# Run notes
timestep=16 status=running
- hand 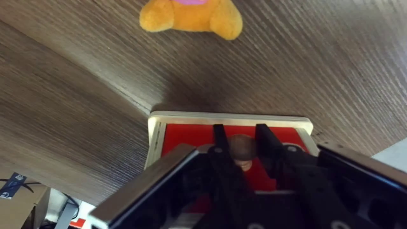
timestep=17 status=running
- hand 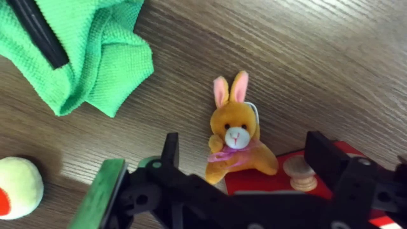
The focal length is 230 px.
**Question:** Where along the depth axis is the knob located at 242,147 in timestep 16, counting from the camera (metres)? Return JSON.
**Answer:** {"answer_m": 0.137}

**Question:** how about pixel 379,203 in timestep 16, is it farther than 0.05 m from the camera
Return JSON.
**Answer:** {"answer": true}

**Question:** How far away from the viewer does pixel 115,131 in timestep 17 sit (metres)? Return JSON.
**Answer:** {"answer_m": 0.214}

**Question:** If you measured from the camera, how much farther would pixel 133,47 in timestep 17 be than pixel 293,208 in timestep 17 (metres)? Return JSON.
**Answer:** {"answer_m": 0.089}

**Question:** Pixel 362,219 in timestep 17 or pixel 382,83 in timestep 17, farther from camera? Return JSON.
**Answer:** {"answer": "pixel 382,83 in timestep 17"}

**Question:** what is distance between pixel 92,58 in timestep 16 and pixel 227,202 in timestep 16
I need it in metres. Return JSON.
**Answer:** {"answer_m": 0.163}

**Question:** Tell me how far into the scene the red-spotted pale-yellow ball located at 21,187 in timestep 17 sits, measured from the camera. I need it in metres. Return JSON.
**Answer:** {"answer_m": 0.203}

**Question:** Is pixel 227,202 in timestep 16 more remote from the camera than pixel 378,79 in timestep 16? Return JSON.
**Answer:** {"answer": false}

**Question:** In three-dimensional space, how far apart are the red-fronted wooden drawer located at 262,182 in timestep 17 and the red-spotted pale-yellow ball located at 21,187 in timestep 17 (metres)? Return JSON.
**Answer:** {"answer_m": 0.207}

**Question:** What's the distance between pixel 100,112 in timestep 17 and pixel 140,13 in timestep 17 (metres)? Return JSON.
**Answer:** {"answer_m": 0.091}

